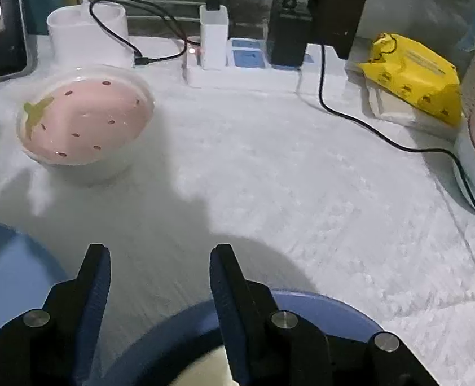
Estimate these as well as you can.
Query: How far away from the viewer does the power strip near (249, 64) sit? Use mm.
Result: 363 mm
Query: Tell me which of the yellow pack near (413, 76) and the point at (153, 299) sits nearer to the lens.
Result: the point at (153, 299)
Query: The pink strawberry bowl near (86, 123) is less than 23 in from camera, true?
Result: yes
